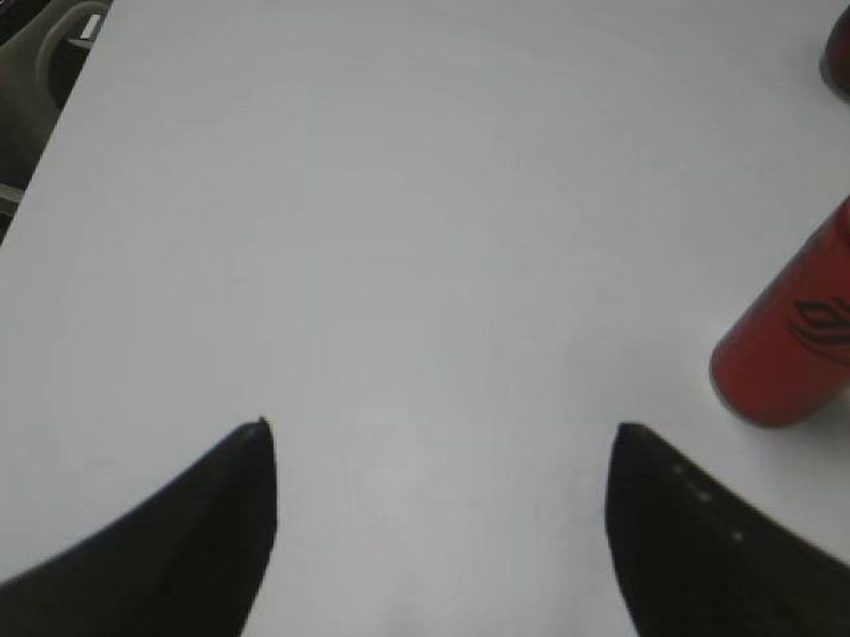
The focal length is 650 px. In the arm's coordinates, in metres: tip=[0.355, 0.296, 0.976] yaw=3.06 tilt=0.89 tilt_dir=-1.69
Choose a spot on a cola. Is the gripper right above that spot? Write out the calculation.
Cola: at (790, 337)
Going straight down, the gripper lands at: (415, 596)
Offset right in the picture ~ 0.146 m
Offset up in the picture ~ 0.089 m
Picture right, in the arm's axes = (cos(yaw), sin(yaw)) = (cos(3.06), sin(3.06)) = (-0.997, 0.082)
Picture up, in the arm's axes = (-sin(yaw), cos(yaw)) = (-0.082, -0.997)
Move = offset right * picture right + offset up * picture up = 0.146 * (-0.997, 0.082) + 0.089 * (-0.082, -0.997) = (-0.153, -0.077) m
Goal = tip + move = (0.355, 0.296) + (-0.153, -0.077) = (0.202, 0.219) m
Distance to move = sqrt((-0.153)**2 + (-0.077)**2) = 0.171 m
Lined up (within 0.02 m)? 0.171 >= 0.02, so no
